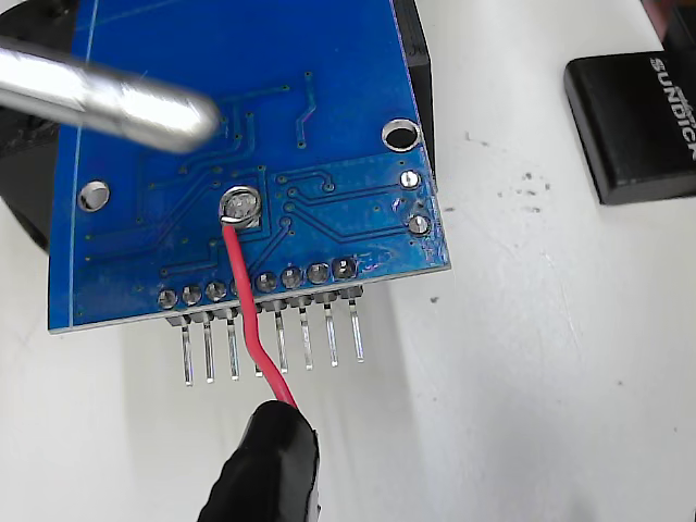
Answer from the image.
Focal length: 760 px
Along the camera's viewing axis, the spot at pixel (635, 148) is 22.3 centimeters out.
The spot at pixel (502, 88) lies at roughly 25.3 centimeters from the camera.
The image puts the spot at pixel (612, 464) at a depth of 19.6 centimeters.
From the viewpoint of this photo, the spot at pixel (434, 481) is 19.9 centimeters away.
